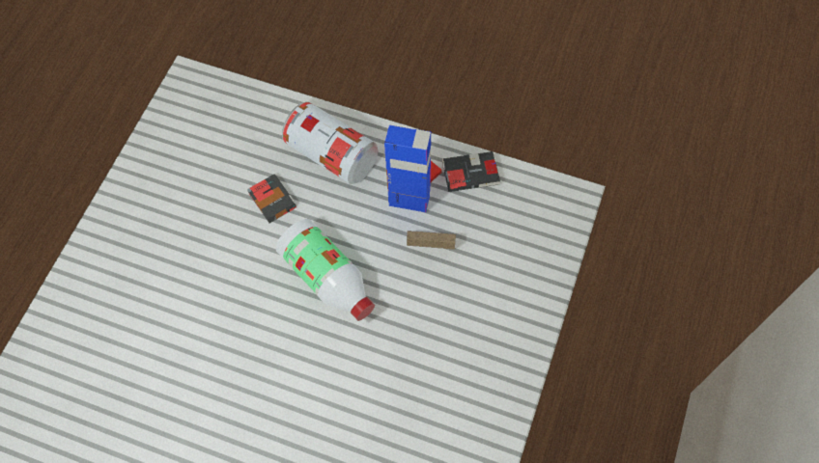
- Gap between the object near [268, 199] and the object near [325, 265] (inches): 1.8 inches
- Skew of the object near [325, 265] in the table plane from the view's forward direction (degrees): 41 degrees
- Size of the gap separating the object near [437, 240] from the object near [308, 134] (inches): 4.0 inches
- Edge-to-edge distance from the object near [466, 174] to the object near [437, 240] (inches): 2.9 inches
